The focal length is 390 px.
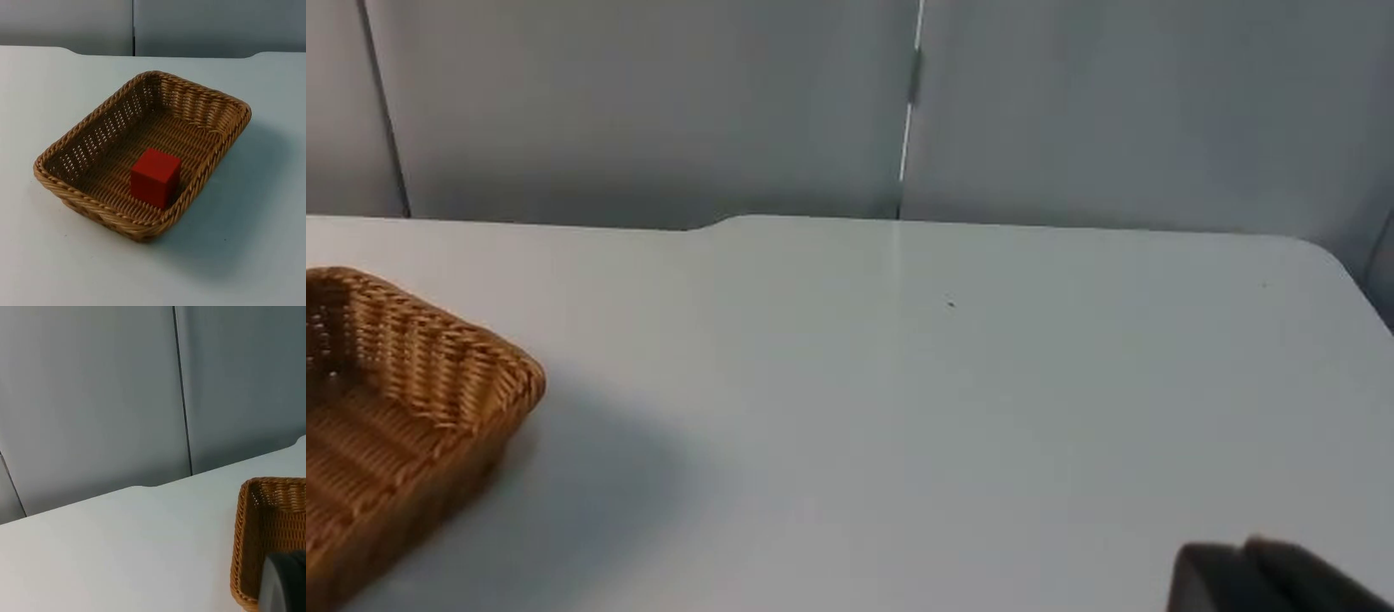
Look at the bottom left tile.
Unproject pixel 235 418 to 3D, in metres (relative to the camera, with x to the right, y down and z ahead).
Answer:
(0.191, -0.095, 0.908)

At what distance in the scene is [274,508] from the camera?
2.332ft

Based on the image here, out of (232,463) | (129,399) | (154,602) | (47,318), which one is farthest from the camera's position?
(232,463)

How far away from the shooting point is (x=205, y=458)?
0.933 meters

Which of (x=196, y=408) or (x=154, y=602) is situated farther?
(x=196, y=408)

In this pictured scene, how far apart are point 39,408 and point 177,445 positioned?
0.315 metres

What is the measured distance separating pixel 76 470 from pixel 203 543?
33.4 centimetres

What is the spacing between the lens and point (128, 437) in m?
0.854

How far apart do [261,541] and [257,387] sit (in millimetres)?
383

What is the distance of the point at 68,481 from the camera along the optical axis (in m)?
0.864

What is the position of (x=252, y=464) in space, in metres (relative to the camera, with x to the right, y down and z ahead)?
(0.224, 0.012, 0.886)

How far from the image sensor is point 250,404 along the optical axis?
0.902m

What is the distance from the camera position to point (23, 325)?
2.272 feet

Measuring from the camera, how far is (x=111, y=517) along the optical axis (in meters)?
0.783

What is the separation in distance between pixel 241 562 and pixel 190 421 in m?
0.403

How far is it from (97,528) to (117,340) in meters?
0.363

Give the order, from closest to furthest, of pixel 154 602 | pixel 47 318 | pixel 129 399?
1. pixel 154 602
2. pixel 47 318
3. pixel 129 399

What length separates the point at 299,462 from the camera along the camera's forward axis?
2.835 feet

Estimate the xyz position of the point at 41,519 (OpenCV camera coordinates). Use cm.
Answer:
(-23.4, 12.6, 81.4)

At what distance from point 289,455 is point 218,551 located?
1.151 ft

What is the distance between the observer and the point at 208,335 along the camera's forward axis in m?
0.796

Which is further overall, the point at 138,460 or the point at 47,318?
the point at 138,460
